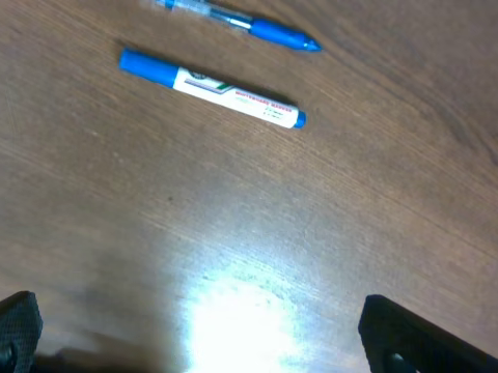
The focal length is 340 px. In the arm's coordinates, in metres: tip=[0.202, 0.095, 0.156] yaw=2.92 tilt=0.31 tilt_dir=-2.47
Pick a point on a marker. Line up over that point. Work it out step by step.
Marker: pixel (145, 66)
Spot straight below the gripper: (159, 191)
Gap right in the image ≈ -0.009 m
Gap up in the image ≈ 0.088 m
Image right, in the arm's axes = (cos(yaw), sin(yaw)) = (cos(2.92), sin(2.92)) = (-0.976, 0.220)
Image up, in the arm's axes = (-sin(yaw), cos(yaw)) = (-0.220, -0.976)
Move = gap right × image right + gap up × image up = -0.009 × (-0.976, 0.220) + 0.088 × (-0.220, -0.976) = (-0.011, -0.088) m
Goal = tip + move = (0.202, 0.095) + (-0.011, -0.088) = (0.191, 0.007) m
Length of the move = √((-0.011)² + (-0.088)²) = 0.089 m
Lined up before moving (within 0.02 m)? 0.089 ≥ 0.02, so no
